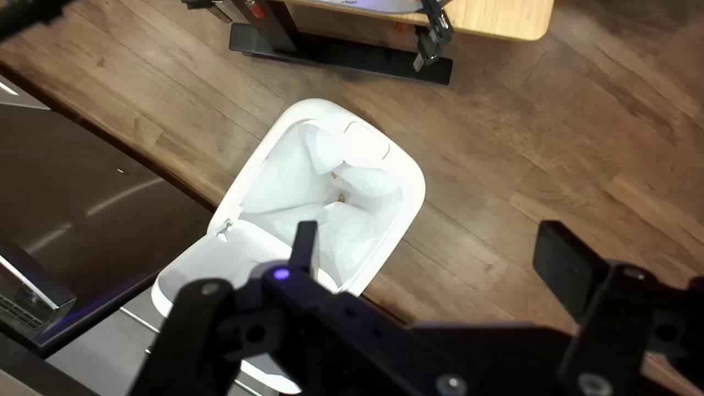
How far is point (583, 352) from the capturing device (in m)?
0.077

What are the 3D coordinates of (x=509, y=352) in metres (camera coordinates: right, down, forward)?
(0.034, 0.034, 0.088)

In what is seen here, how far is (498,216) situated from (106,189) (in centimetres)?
115.2

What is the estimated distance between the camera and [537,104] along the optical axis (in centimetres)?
132.5

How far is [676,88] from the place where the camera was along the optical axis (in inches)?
52.10

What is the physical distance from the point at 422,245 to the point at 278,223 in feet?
2.074

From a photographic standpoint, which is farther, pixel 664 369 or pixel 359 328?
pixel 664 369

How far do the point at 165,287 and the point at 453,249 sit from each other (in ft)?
3.392

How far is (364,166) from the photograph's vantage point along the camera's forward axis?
0.861 meters

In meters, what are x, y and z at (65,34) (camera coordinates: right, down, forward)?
(-0.900, -0.513, 1.260)

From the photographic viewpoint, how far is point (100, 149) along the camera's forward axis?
3.661ft

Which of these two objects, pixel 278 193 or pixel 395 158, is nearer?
pixel 395 158

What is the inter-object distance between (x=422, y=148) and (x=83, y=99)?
1100mm

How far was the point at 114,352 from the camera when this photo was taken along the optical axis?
54.9cm

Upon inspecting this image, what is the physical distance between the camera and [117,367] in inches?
20.87

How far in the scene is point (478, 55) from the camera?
1298 millimetres

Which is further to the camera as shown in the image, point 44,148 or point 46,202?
point 44,148

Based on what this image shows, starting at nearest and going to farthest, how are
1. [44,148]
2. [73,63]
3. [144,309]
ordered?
[144,309] < [44,148] < [73,63]

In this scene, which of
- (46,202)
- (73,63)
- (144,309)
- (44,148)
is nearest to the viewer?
(144,309)

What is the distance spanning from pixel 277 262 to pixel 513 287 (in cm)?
94.7

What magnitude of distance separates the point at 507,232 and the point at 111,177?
120.2cm

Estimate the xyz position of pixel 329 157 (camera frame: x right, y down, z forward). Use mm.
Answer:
(-60, -101, 978)

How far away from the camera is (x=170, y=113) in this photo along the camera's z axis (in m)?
1.295
